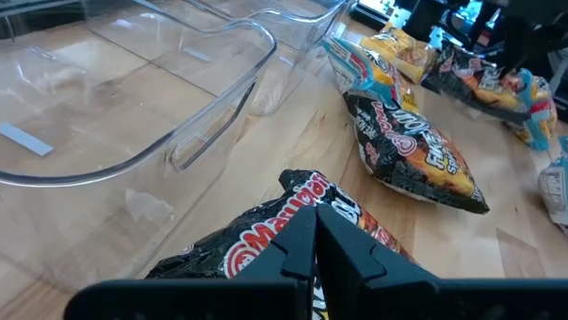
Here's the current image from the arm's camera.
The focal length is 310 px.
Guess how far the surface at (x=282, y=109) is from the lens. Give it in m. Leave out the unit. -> 0.337
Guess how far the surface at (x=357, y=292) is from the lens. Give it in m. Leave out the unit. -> 0.061
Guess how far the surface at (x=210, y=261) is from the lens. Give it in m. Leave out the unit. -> 0.132
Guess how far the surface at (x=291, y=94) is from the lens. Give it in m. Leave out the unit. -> 0.362
